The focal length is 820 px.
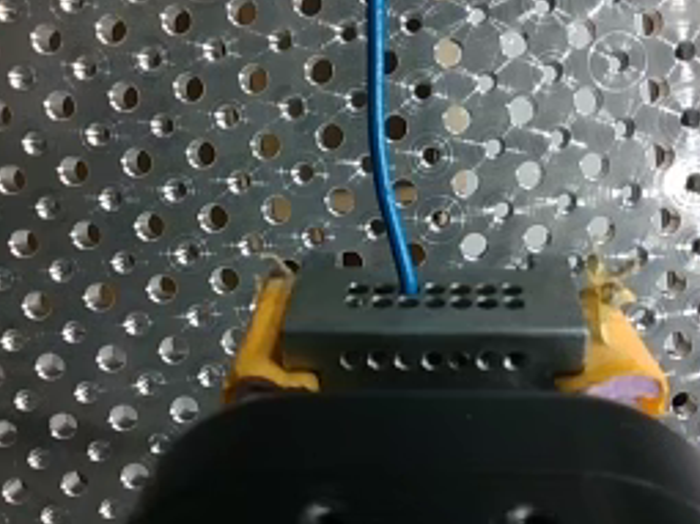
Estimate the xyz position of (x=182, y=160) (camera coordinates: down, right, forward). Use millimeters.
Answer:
(-32, -52, 262)

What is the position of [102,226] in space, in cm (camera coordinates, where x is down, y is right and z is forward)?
(-1.1, -7.7, 26.7)

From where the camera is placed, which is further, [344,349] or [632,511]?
[344,349]

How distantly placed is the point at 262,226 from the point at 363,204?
0.033 m

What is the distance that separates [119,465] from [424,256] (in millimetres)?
121

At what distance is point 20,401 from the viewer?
27.9 centimetres

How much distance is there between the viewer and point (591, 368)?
11.4cm

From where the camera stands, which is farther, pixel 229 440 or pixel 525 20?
pixel 525 20

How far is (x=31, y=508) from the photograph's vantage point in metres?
0.284

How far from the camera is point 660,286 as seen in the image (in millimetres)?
252

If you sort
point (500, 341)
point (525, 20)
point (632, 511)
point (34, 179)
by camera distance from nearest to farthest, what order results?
point (632, 511) → point (500, 341) → point (525, 20) → point (34, 179)

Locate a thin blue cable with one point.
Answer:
(380,127)

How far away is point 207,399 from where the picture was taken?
0.272 metres

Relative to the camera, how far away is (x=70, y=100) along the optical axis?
0.868 ft

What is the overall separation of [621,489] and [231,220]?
201 mm

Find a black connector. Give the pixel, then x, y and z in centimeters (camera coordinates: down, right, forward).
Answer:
[429, 322], at (0.8, 1.1, 11.4)

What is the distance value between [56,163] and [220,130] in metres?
0.052

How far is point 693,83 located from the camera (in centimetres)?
24.2

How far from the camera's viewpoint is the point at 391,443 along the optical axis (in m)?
0.081
